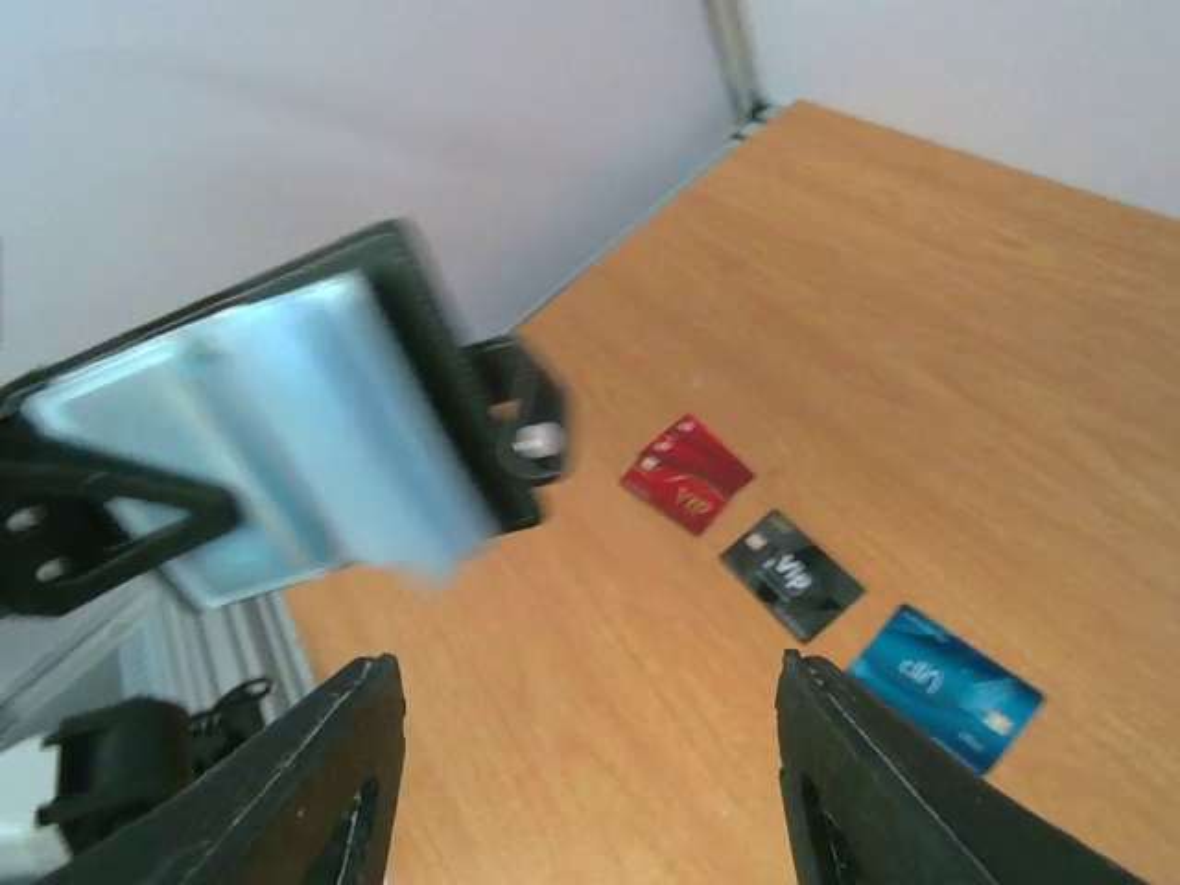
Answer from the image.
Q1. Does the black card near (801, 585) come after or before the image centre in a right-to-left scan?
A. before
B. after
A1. A

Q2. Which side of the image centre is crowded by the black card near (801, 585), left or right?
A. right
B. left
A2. A

